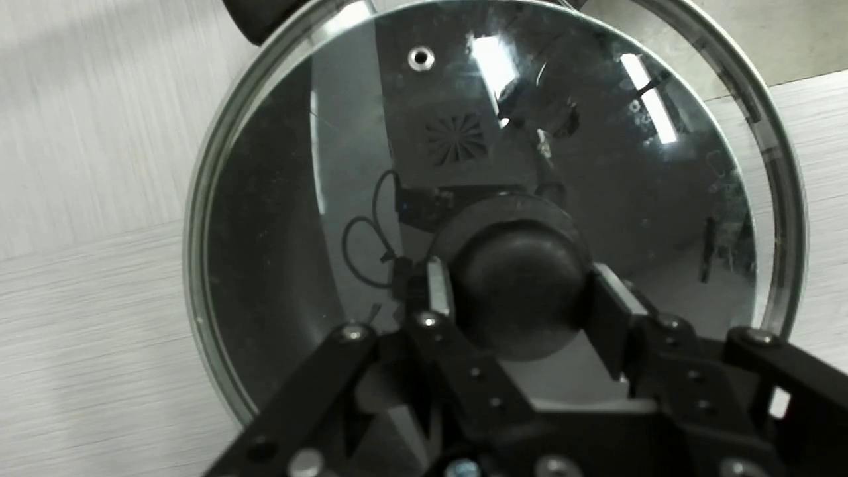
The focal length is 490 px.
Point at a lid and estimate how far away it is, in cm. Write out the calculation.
Position in the image: (422, 108)
Opposite edges: (187, 226), (782, 129)
Span in pixels = sqrt((782 - 187)^2 + (226 - 129)^2) = 603 px
Real span: about 26.4 cm
Distance = focal length * real span / span in pixels = 490 * 26.4 / 603 = 21.5 cm
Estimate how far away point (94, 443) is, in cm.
34.3
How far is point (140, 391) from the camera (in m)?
0.340
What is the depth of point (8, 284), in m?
0.336
